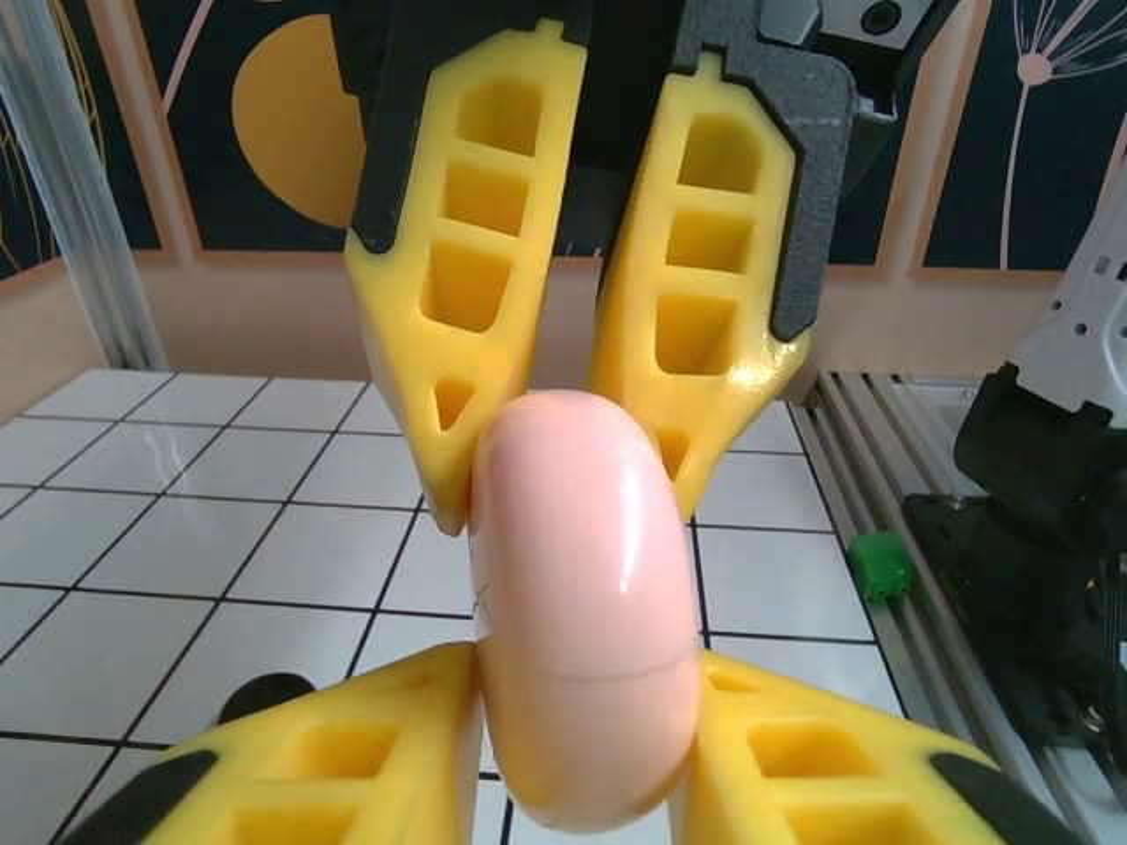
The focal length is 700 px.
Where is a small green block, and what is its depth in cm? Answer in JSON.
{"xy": [883, 564], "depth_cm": 44.9}
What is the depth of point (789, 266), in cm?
9.1
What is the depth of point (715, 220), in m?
0.093
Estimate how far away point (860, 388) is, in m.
0.674
